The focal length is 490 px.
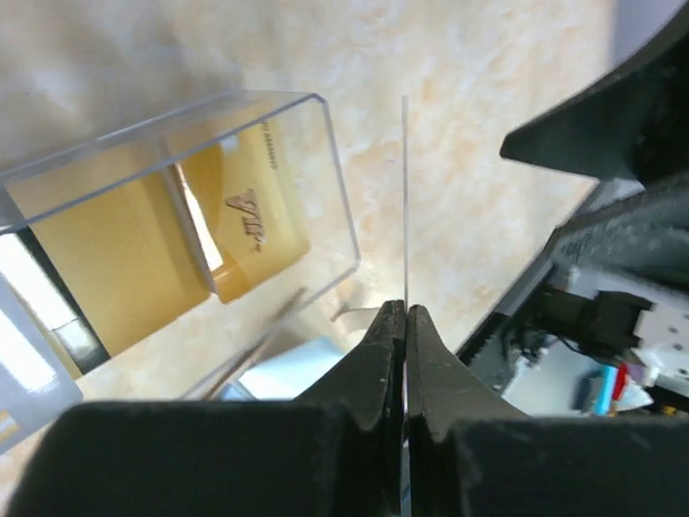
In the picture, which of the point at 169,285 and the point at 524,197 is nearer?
the point at 169,285

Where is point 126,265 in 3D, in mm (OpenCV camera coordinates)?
(-96, 3, 230)

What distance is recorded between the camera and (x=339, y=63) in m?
0.30

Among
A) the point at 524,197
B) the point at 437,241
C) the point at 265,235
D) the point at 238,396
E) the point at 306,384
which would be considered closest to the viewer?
the point at 265,235

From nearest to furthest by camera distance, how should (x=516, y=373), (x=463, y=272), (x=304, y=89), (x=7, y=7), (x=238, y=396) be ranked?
(x=7, y=7) → (x=304, y=89) → (x=238, y=396) → (x=463, y=272) → (x=516, y=373)

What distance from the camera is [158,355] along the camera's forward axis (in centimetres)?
26.7

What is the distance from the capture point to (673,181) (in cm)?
14.8

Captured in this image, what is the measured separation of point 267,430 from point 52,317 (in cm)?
22.0

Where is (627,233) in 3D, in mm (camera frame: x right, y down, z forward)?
(96, -8, 155)

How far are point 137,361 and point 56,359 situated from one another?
5.6 cm

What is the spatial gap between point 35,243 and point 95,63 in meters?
0.08

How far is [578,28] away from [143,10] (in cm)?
50.7

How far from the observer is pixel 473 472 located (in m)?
0.03

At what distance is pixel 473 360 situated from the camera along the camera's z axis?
0.55 meters

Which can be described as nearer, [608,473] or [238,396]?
[608,473]

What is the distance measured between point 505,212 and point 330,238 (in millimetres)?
260

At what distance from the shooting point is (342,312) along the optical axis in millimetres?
363

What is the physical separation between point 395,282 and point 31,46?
10.99 inches

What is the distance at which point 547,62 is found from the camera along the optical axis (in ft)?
1.64

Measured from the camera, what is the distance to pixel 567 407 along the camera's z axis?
0.91 meters

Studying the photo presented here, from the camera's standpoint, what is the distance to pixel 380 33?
31.9 cm

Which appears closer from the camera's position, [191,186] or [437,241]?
[191,186]

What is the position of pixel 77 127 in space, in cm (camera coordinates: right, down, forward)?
(-10.9, -5.4, 21.4)
